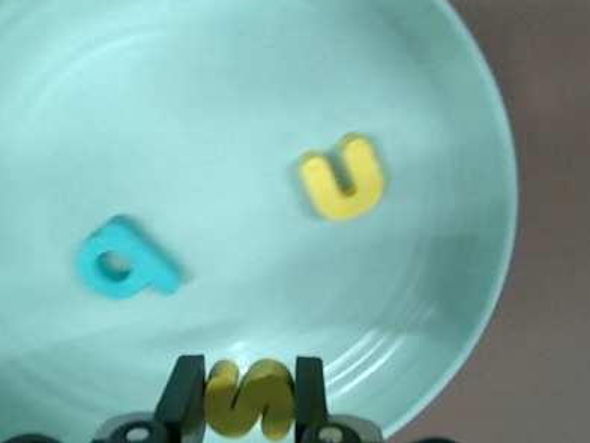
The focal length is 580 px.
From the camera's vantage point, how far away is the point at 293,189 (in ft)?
0.620

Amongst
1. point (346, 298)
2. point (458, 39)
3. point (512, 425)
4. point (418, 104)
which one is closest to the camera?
point (458, 39)

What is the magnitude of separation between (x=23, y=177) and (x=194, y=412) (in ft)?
0.302

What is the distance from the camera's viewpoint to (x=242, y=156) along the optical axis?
0.602 feet

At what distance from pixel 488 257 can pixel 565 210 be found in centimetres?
4.4

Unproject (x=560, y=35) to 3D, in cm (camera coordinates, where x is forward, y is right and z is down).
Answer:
(17.9, 8.4, -5.9)

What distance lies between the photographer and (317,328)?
0.209 meters

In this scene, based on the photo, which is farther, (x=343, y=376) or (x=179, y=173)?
(x=343, y=376)

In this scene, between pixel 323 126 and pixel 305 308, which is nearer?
pixel 323 126

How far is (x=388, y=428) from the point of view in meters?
0.202

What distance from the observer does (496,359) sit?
0.227 meters

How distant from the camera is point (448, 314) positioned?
7.66 inches

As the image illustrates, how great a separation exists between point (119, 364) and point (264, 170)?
0.089 metres

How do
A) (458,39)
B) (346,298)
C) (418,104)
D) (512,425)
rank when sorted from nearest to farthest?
(458,39) < (418,104) < (346,298) < (512,425)

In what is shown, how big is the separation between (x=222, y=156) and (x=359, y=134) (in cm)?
4.4

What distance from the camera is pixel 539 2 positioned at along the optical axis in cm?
17.5

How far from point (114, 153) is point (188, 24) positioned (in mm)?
46

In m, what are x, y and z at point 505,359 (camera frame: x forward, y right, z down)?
(0.228, 0.081, 0.053)

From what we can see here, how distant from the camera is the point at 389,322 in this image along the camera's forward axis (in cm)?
20.5

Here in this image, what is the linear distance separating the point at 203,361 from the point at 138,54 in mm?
89

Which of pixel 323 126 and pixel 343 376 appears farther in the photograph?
pixel 343 376

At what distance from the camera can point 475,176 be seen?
0.575 feet

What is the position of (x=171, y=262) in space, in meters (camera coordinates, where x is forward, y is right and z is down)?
(0.194, -0.041, 0.013)
